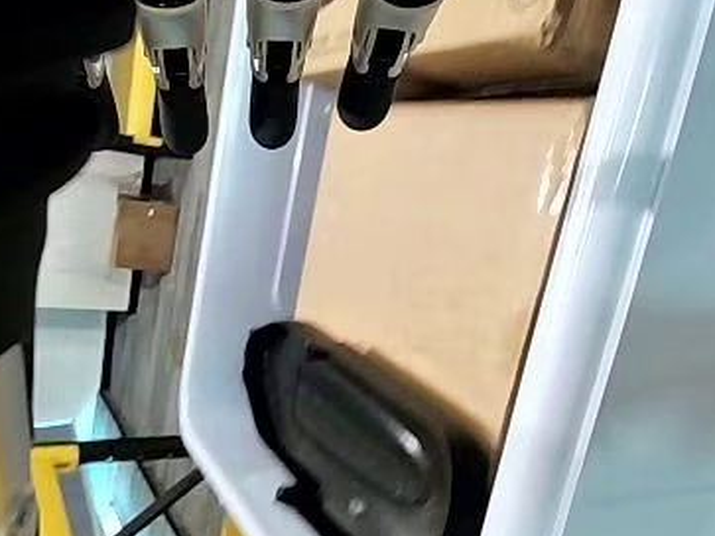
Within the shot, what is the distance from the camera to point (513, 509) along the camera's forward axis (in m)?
0.237

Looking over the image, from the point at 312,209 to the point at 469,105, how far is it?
19.0 cm

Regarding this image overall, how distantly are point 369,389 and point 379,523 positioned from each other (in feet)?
0.261

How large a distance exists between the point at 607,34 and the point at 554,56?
27 mm

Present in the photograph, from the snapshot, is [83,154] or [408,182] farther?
[408,182]

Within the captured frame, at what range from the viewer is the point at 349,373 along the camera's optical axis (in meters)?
0.428

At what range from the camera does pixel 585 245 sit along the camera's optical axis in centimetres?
23.1

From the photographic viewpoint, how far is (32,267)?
61 mm

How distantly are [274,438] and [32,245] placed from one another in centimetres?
45.5

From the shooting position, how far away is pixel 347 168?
0.491m

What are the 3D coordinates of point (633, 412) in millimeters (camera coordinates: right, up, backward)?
(122, -65, -307)

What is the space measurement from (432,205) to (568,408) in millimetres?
205

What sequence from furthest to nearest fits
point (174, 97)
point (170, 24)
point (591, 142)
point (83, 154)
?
point (591, 142), point (174, 97), point (170, 24), point (83, 154)

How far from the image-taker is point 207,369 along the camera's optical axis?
1.753 ft

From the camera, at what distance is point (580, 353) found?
0.759 ft

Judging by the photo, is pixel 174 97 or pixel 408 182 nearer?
pixel 174 97

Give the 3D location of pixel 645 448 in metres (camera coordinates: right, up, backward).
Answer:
(0.133, -0.085, -0.323)

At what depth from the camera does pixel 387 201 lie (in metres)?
0.450

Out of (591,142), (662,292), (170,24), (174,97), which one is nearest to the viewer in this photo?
(170,24)

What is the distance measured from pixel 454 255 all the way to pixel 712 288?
129 mm

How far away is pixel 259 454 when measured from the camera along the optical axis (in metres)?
0.493

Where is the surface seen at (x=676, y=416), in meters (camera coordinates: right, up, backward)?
(0.152, -0.072, -0.334)

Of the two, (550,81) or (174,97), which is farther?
(550,81)
